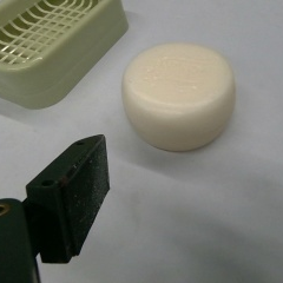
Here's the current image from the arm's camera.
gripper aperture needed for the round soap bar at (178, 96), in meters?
0.062 meters.
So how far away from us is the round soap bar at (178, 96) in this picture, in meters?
0.132 meters.
